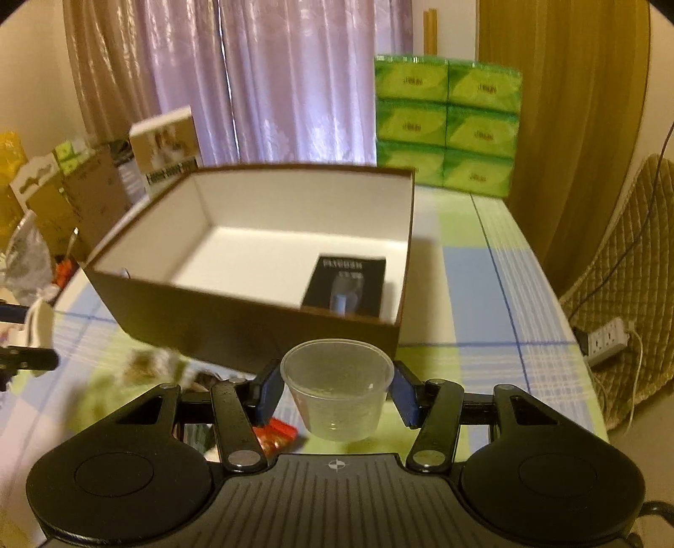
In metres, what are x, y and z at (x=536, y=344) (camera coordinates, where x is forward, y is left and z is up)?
(0.315, -0.237, -0.062)

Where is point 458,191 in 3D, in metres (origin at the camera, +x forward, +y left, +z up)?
(0.566, -0.242, 0.197)

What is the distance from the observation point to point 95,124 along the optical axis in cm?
125.7

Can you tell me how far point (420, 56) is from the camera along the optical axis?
0.427 meters

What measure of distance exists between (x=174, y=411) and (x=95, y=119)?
2069 mm

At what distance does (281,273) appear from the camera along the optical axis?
42.5 cm

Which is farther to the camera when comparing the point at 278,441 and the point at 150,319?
the point at 150,319

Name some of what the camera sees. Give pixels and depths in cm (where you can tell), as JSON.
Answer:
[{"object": "clear cup", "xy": [337, 390]}, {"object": "black packet", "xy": [346, 287], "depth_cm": 33.5}, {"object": "box", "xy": [236, 325], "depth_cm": 25.7}]

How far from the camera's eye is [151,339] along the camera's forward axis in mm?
335

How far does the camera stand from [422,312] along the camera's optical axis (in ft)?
1.189

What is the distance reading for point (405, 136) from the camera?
530 millimetres

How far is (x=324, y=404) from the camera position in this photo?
0.116 metres

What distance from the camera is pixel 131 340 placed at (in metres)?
0.354

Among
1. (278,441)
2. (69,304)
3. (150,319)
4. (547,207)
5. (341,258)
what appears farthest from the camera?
(547,207)

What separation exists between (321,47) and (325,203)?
43.66 inches

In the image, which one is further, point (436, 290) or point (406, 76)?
point (406, 76)

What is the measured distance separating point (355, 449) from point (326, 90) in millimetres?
1404

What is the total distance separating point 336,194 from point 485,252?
0.236 meters
